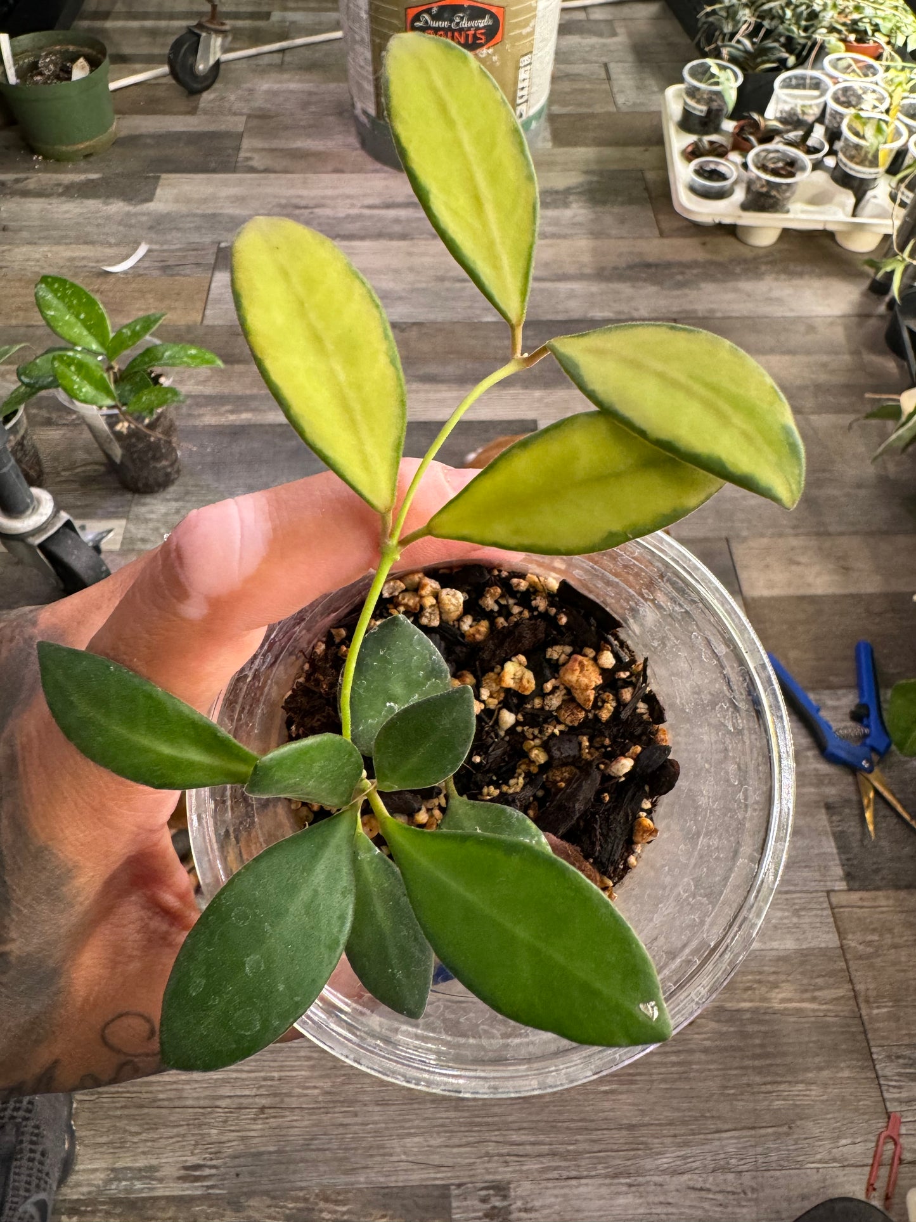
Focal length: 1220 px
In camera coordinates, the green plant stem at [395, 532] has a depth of 17.0 cm.
